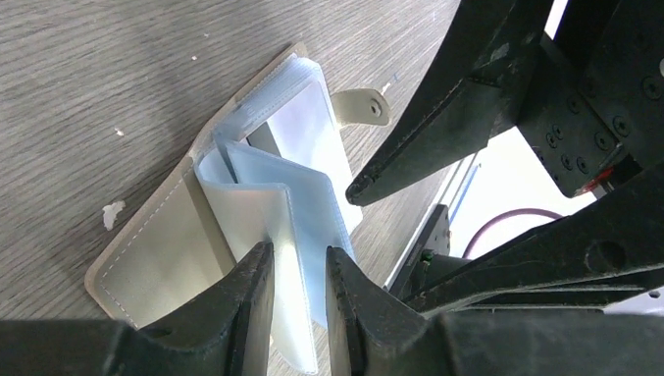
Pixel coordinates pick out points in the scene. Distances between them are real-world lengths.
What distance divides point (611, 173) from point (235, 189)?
4.93 inches

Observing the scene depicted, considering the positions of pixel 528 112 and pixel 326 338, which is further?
pixel 326 338

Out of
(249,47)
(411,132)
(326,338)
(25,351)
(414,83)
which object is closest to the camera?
(25,351)

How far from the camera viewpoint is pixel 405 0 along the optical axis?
350mm

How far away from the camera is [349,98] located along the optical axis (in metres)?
0.233

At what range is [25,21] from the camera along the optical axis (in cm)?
11.1

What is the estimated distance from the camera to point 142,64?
0.144m

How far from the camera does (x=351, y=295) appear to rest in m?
0.094

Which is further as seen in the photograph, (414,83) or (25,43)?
(414,83)

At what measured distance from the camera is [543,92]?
0.152 metres

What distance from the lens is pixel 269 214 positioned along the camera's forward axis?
5.58 inches

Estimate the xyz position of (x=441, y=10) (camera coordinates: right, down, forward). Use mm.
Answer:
(109, -177, 435)

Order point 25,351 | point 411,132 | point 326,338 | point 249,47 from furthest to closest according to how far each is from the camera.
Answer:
point 326,338 > point 249,47 > point 411,132 > point 25,351

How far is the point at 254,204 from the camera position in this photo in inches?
5.61

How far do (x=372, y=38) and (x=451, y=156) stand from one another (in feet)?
0.503

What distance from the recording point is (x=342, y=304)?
89mm

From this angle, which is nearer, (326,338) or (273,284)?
(273,284)

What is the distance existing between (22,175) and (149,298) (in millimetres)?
63

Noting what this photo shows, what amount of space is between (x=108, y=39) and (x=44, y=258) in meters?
0.071

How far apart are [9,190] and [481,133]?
16.0cm

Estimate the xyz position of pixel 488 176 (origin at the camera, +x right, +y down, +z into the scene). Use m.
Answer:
(0.244, -0.018, 0.679)

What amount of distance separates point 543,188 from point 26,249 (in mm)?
660

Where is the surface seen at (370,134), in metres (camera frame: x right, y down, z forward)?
(0.027, -0.038, 0.311)
